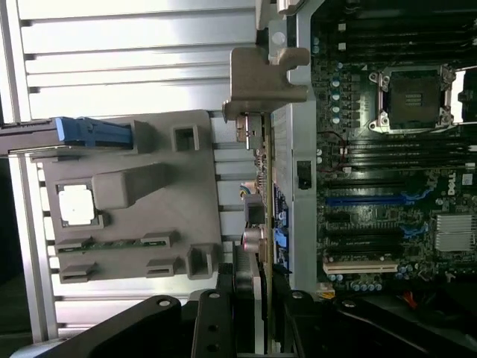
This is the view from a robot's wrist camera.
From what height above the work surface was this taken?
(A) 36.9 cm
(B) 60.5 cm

A

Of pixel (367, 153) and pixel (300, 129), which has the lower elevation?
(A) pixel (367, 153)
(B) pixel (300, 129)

A

